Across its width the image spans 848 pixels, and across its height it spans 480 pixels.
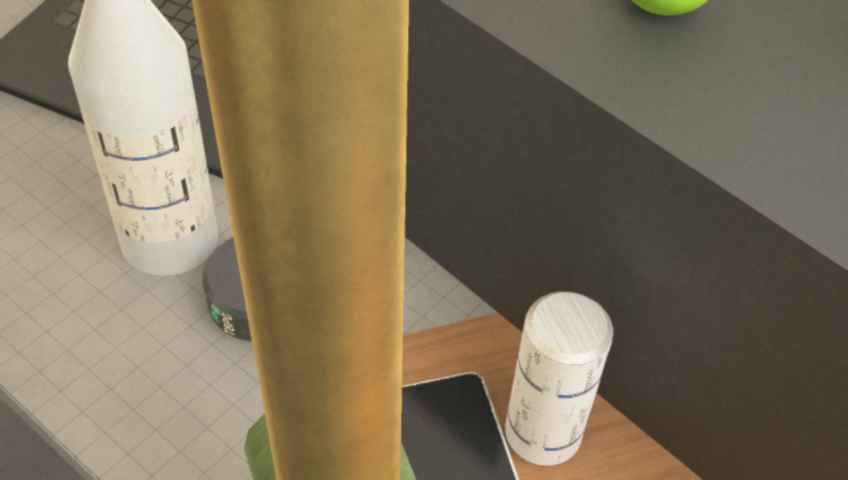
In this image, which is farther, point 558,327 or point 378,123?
point 558,327

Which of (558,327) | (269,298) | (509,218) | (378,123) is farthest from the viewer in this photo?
(509,218)

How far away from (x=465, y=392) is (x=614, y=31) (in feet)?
0.893

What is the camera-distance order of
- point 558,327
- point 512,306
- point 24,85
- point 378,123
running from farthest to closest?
point 24,85 → point 512,306 → point 558,327 → point 378,123

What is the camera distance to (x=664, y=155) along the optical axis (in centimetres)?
58.0

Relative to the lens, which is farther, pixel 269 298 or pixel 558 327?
pixel 558 327

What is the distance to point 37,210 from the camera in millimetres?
857

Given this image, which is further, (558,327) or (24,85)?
(24,85)

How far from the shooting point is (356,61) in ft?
0.976

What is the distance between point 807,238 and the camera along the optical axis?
0.540m

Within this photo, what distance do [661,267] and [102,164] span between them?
1.265 feet

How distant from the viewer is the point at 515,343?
790 mm

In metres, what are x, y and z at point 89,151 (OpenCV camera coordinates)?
(-0.283, -0.075, 0.901)

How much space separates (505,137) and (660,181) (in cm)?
12.1

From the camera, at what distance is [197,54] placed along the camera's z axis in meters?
0.965

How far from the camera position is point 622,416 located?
2.474ft

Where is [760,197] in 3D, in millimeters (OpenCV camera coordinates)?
(176, -22, 557)

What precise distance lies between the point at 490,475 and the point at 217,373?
0.209m

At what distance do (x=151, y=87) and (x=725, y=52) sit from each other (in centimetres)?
35.6

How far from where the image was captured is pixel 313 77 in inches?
11.67

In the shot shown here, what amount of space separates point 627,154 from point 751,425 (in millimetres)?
190

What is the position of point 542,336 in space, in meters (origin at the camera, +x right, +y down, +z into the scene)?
(0.070, 0.057, 0.633)

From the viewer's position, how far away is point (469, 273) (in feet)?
2.649
